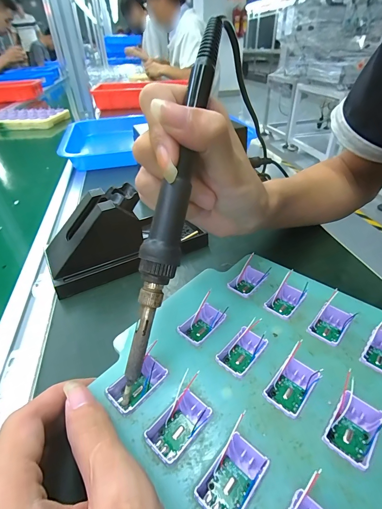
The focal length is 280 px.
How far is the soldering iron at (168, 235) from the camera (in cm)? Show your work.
Opposite edges: (205, 31), (138, 388)
Physical size across the view: about 19.5 cm
Size in pixels = sqrt((205 - 138)^2 + (388 - 31)^2) = 363 px
Depth = focal length * physical size / size in pixels = 280 * 19.5 / 363 = 15.0 cm
